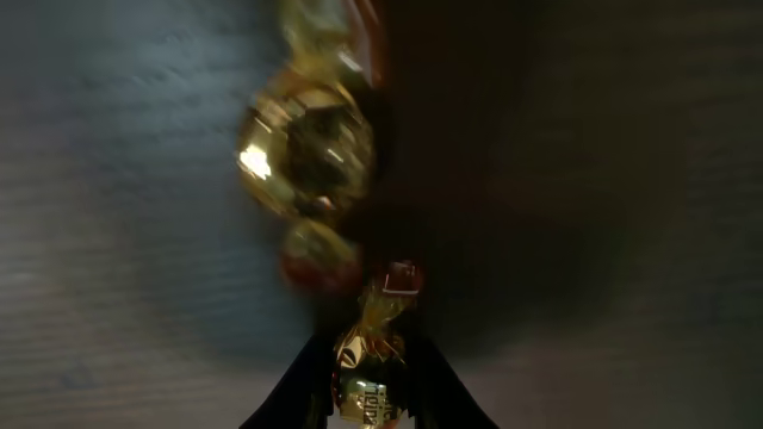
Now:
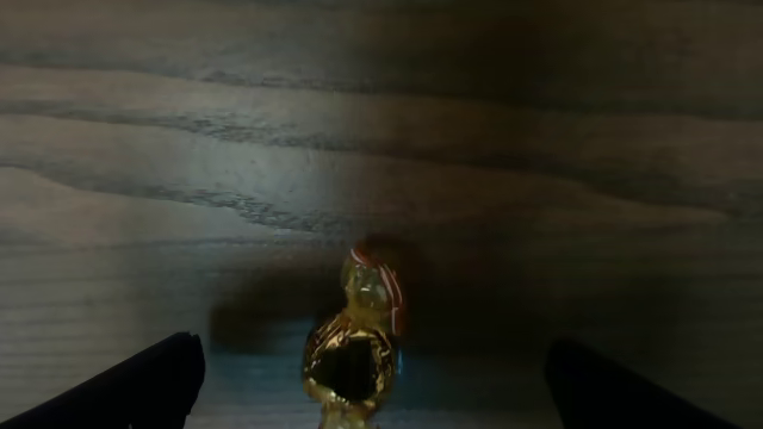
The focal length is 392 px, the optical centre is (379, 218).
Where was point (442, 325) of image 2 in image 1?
[438, 104]
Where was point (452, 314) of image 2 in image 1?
[451, 84]
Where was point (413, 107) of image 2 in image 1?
out of view
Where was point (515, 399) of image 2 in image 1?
[533, 202]
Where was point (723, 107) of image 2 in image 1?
out of view
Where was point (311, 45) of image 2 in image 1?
out of view
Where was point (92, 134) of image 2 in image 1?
out of view
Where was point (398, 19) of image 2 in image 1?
out of view
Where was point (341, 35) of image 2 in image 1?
out of view
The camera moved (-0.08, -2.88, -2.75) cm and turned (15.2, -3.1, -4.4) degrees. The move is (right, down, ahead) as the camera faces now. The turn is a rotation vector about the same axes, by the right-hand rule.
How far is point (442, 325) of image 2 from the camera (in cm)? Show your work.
In image 1: (438, 104)
Lens distortion: small
Corrected for the turn = (438, 104) rotated by (-15.2, 3.1, 4.4) degrees = (462, 216)
Parallax in y = 216 - 325 = -109 px
Pixels from centre = 216 - 218 = -2 px
Depth = (focal length * move down - pixels from centre * move ahead) / parallax = (392 * (-2.88) - (-2) * (-2.75)) / (-109) = (-1128.96 - 5.5) / (-109) = -1134.46 / (-109) = 10.4 cm
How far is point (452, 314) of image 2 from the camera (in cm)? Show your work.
In image 1: (451, 84)
Lens distortion: small
Corrected for the turn = (451, 84) rotated by (-15.2, 3.1, 4.4) degrees = (475, 198)
Parallax in y = 198 - 314 = -116 px
Pixels from centre = 198 - 218 = -20 px
Depth = (focal length * move down - pixels from centre * move ahead) / parallax = (392 * (-2.88) - (-20) * (-2.75)) / (-116) = (-1128.96 - 55) / (-116) = -1183.96 / (-116) = 10.2 cm
